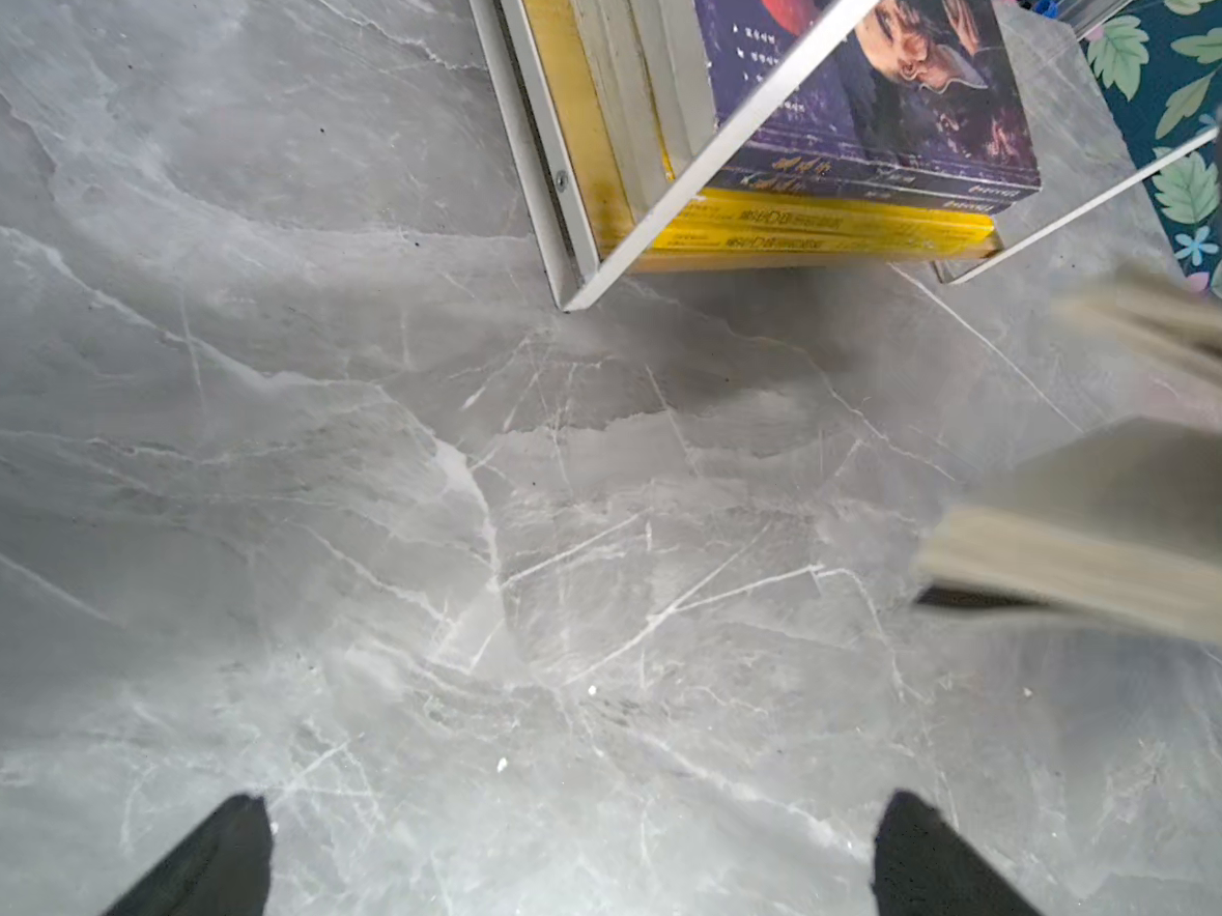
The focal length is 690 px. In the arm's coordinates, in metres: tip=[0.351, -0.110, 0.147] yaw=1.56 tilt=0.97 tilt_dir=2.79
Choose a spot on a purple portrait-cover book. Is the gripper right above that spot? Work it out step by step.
Purple portrait-cover book: pixel (905, 121)
Going straight down, the gripper lands at: (365, 807)
Offset right in the picture ≈ 0.171 m
Offset up in the picture ≈ 0.239 m
Picture right, in the arm's axes = (cos(yaw), sin(yaw)) = (cos(1.56), sin(1.56)) = (0.011, 1.000)
Picture up, in the arm's axes = (-sin(yaw), cos(yaw)) = (-1.000, 0.011)
Move = offset right * picture right + offset up * picture up = 0.171 * (0.011, 1.000) + 0.239 * (-1.000, 0.011) = (-0.237, 0.174) m
Target = tip + move = (0.351, -0.110) + (-0.237, 0.174) = (0.114, 0.064) m
Distance to move = sqrt((-0.237)^2 + 0.174^2) = 0.294 m
Lined up (within 0.02 m)? 0.294 >= 0.02, so no
